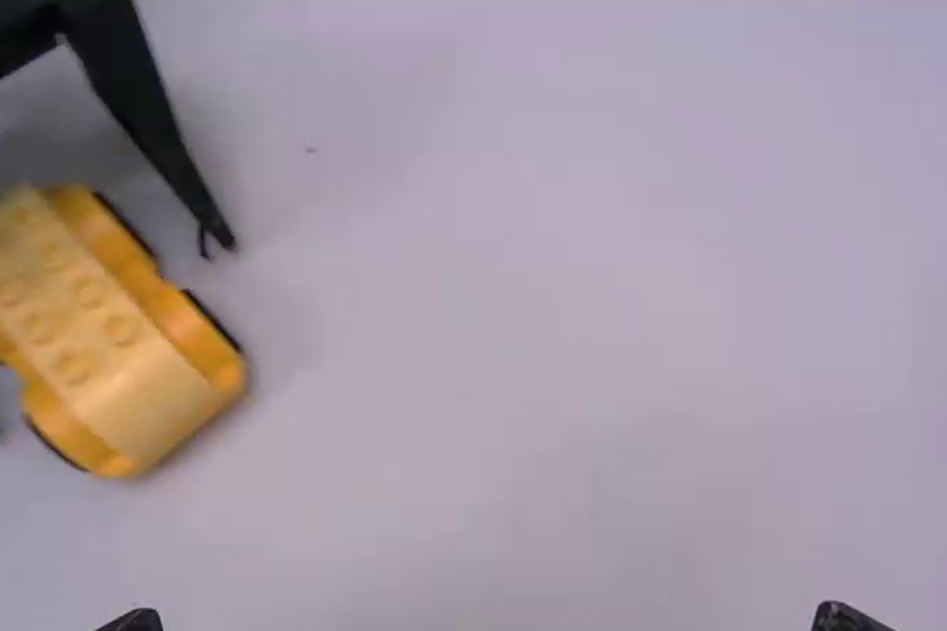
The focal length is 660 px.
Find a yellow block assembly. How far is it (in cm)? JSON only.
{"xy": [59, 295], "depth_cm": 18.8}
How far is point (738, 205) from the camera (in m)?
0.26
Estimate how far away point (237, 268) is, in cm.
23.4
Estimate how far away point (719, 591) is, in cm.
21.5
